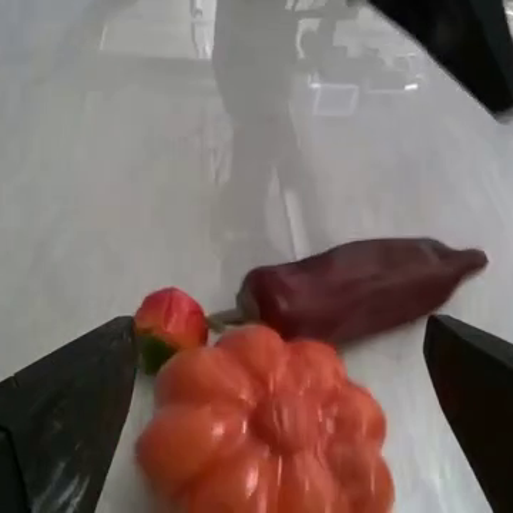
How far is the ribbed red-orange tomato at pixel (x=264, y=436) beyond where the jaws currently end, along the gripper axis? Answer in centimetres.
0.8
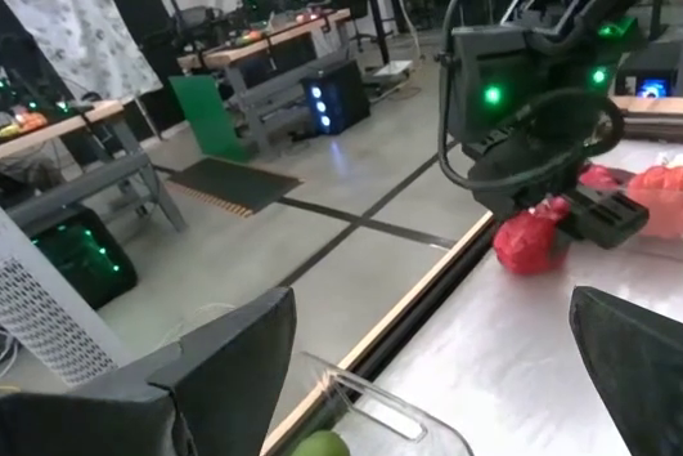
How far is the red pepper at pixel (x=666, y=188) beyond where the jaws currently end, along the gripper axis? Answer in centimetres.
31.8
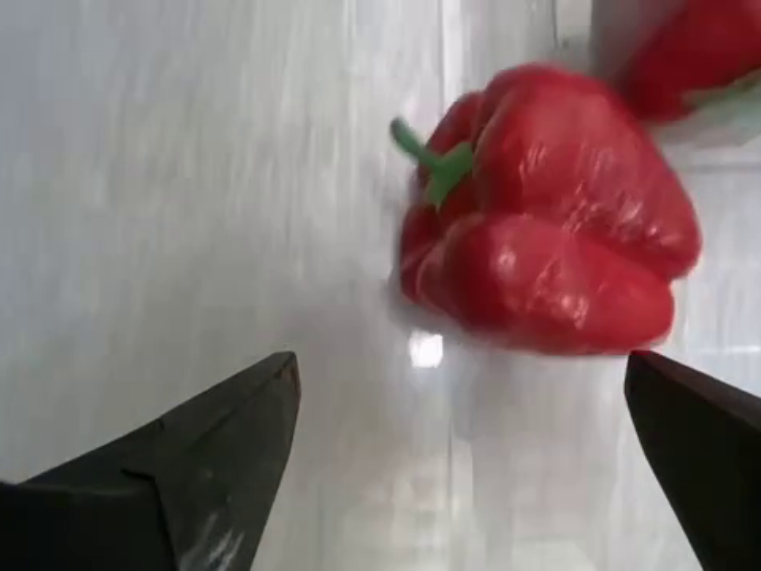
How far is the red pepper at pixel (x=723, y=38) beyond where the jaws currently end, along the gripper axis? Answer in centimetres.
3.9
